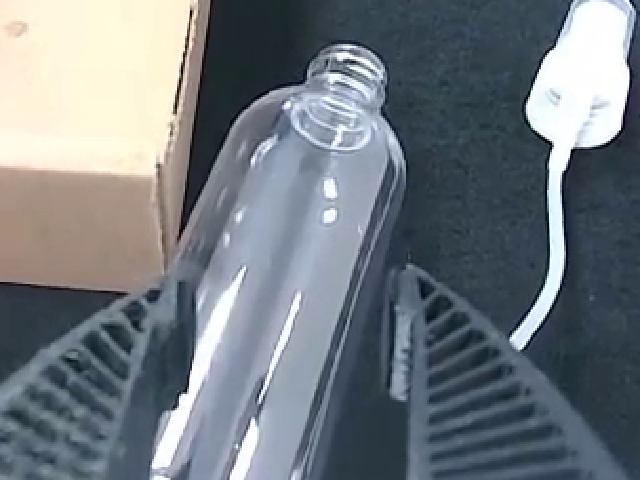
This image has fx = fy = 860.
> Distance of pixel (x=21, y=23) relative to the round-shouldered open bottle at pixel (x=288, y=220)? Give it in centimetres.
11.0
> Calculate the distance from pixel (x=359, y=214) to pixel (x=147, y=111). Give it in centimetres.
7.5
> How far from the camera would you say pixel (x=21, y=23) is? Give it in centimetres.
23.0
